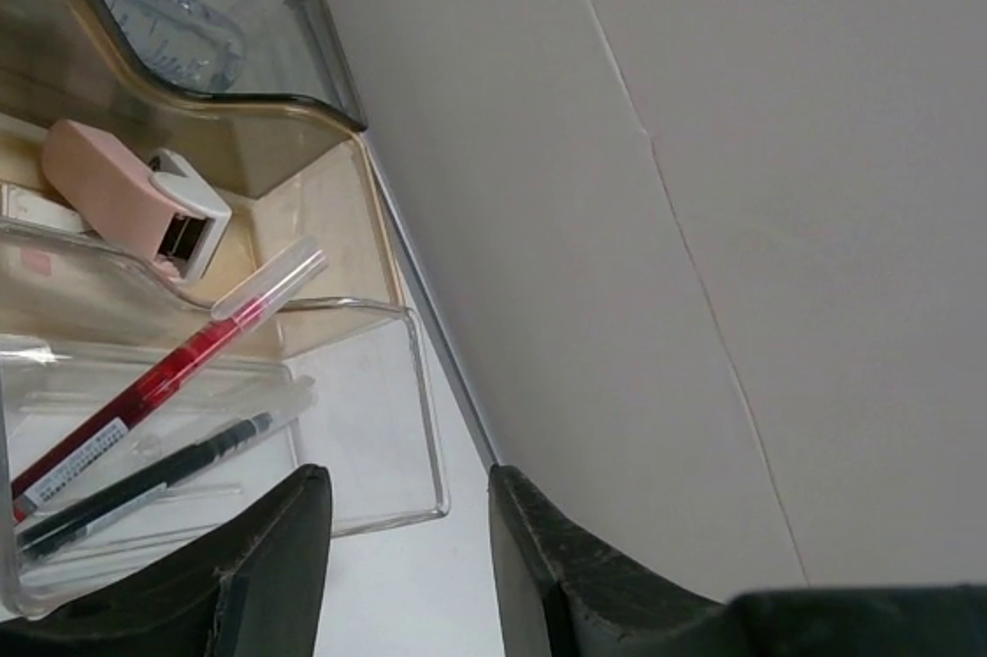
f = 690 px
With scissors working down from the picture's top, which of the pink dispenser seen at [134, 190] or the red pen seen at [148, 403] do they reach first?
the pink dispenser
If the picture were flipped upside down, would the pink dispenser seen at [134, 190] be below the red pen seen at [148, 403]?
yes
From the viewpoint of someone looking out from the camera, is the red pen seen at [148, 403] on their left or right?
left
